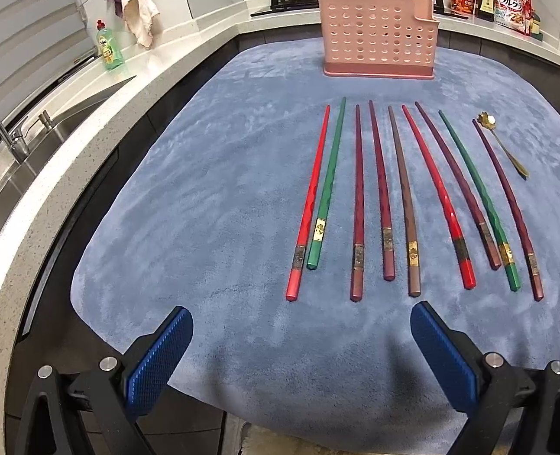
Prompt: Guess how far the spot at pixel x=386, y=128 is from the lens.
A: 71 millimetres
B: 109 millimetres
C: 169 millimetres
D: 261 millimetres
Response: D

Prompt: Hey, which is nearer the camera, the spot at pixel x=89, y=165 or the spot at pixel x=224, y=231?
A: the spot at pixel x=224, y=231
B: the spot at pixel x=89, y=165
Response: A

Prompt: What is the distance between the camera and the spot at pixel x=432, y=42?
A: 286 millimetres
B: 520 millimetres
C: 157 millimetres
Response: A

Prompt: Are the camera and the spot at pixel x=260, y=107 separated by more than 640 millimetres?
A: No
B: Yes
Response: A

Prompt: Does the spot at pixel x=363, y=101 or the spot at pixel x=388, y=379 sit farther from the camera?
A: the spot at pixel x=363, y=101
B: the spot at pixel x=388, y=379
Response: A

